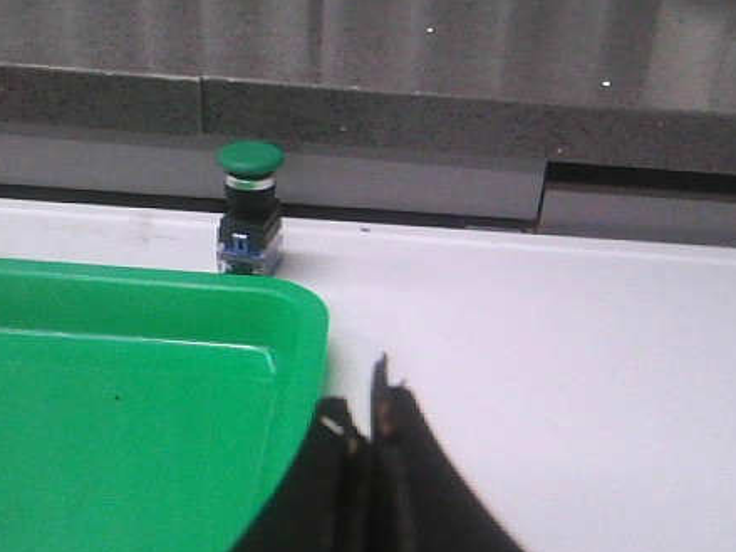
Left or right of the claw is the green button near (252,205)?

left

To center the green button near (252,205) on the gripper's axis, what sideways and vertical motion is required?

left 6.2 centimetres / down 7.8 centimetres

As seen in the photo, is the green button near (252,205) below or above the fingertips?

above

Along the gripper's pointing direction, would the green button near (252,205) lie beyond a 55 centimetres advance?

no

